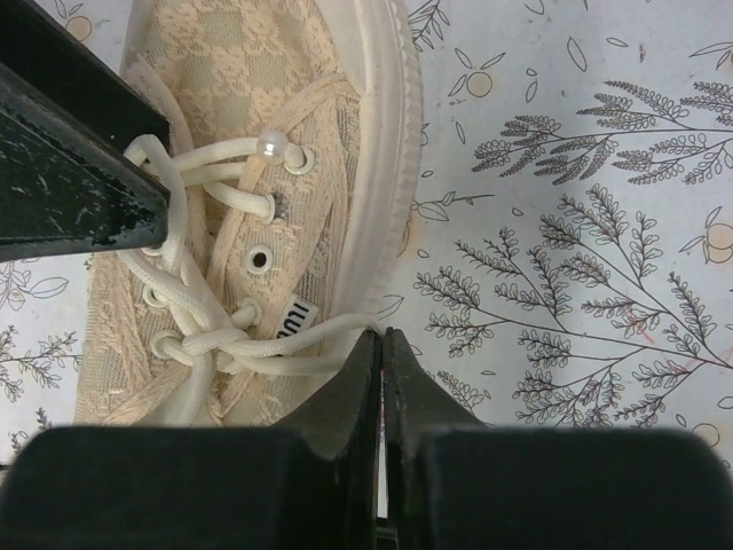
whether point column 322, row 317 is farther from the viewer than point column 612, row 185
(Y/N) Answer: N
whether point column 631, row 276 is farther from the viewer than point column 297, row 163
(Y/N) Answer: Y
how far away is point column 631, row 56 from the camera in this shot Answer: 17 cm
